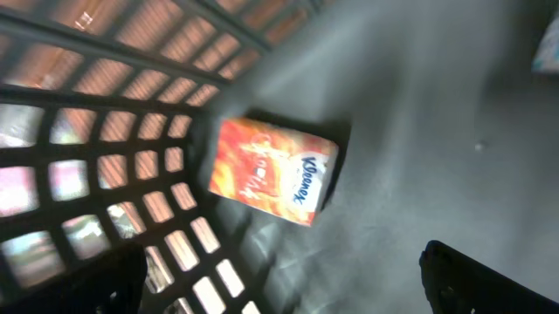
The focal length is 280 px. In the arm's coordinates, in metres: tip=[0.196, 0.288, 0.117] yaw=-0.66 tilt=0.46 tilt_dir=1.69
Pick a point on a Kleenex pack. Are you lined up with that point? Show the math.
Kleenex pack: at (272, 171)
Where the gripper would land: (322, 198)
Offset right in the image: about -0.029 m
Offset up in the image: about 0.015 m
Image right, in the arm's axes = (cos(yaw), sin(yaw)) = (cos(-0.66), sin(-0.66)) = (0.790, -0.613)
Image up, in the arm's axes = (-sin(yaw), cos(yaw)) = (0.613, 0.790)
Move = offset right * image right + offset up * image up = -0.029 * (0.790, -0.613) + 0.015 * (0.613, 0.790) = (-0.014, 0.030) m
Target = tip + move = (0.196, 0.288) + (-0.014, 0.030) = (0.182, 0.318) m
Length of the move = sqrt((-0.014)^2 + 0.030^2) = 0.033 m
Lined up (within 0.02 m)? 0.033 >= 0.02, so no
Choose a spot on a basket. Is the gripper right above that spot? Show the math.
Basket: at (106, 149)
Where the gripper would land: (322, 198)
Offset right in the image: about -0.112 m
Offset up in the image: about 0.028 m
Image right, in the arm's axes = (cos(yaw), sin(yaw)) = (cos(-0.66), sin(-0.66)) = (0.790, -0.613)
Image up, in the arm's axes = (-sin(yaw), cos(yaw)) = (0.613, 0.790)
Move = offset right * image right + offset up * image up = -0.112 * (0.790, -0.613) + 0.028 * (0.613, 0.790) = (-0.071, 0.091) m
Target = tip + move = (0.196, 0.288) + (-0.071, 0.091) = (0.125, 0.379) m
Length of the move = sqrt((-0.071)^2 + 0.091^2) = 0.115 m
Lined up (within 0.02 m)? 0.115 >= 0.02, so no
